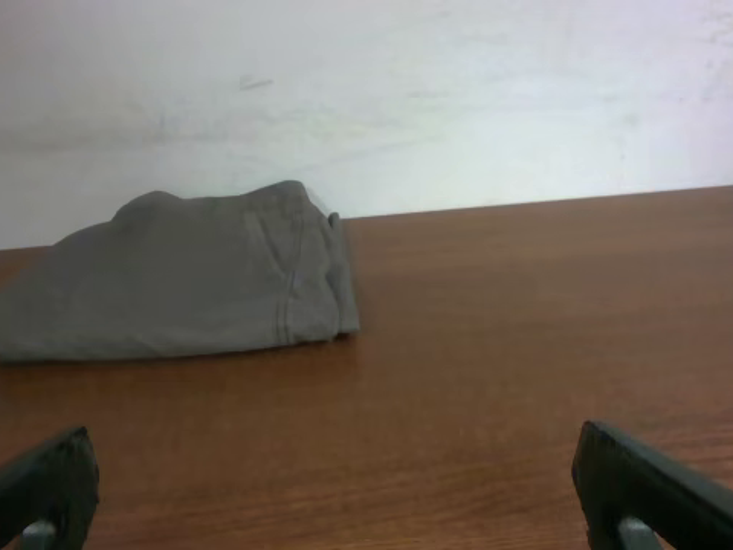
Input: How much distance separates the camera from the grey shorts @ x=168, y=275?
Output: 0.452 m.
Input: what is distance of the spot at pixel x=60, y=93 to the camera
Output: 0.525 m.
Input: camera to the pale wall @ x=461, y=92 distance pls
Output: 0.583 m.
